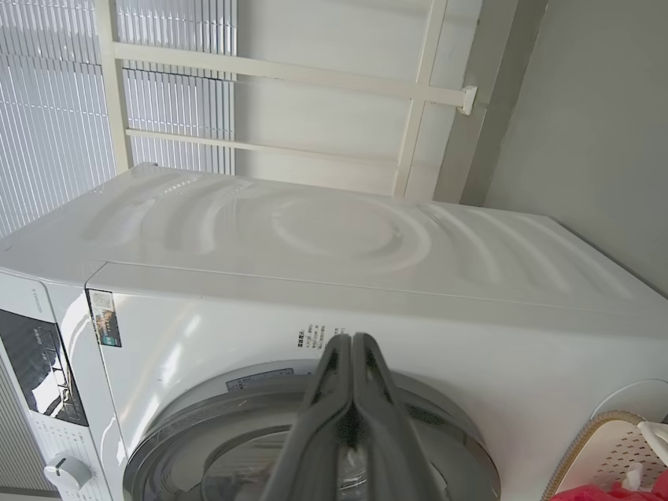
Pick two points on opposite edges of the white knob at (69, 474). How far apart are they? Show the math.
Real size: about 5.7 cm
Edges: (49, 461), (84, 484)
Apparent size = sqrt((84 - 49)^2 + (484 - 461)^2) = 42 px
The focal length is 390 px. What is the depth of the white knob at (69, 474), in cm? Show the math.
Distance from the camera = focal length * real size / apparent size = 390 * 5.7 / 42 = 52.9 cm
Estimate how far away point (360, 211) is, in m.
0.598
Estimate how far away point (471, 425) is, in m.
0.419
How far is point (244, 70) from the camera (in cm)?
100.9
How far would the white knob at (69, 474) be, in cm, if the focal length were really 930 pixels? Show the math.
Distance from the camera = focal length * real size / apparent size = 930 * 5.7 / 42 = 126.2 cm
